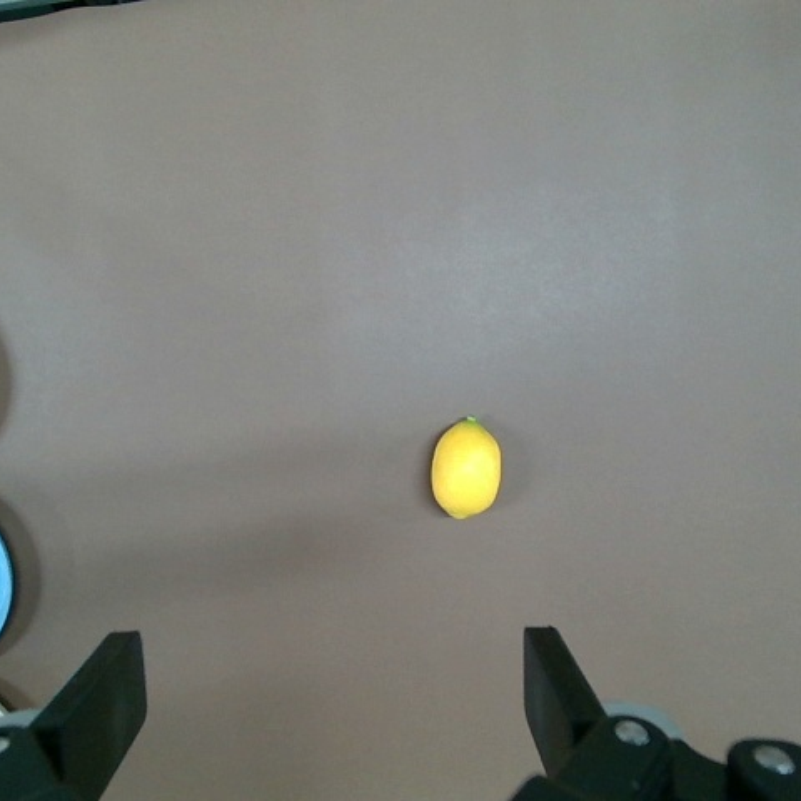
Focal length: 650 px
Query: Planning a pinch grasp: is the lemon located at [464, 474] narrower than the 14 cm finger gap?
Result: yes
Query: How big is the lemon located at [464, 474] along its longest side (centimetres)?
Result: 8.8 cm
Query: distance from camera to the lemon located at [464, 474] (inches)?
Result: 22.3 in
